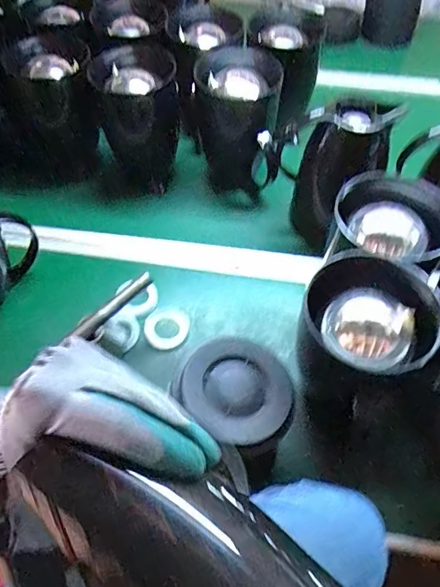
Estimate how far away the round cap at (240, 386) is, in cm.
44.8
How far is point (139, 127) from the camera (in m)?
0.73
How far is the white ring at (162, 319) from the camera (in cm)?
62.2
